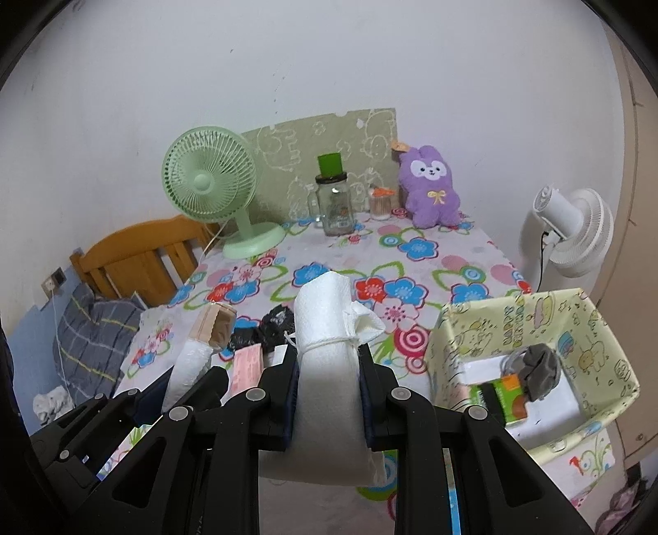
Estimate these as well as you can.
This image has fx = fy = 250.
the surface at column 436, row 327 depth value	22.1 cm
camera depth of the surface at column 219, row 166	41.4 cm
the surface at column 301, row 406 vs the surface at column 346, row 73 nearer camera	the surface at column 301, row 406
depth of the surface at column 307, row 123	55.2 cm
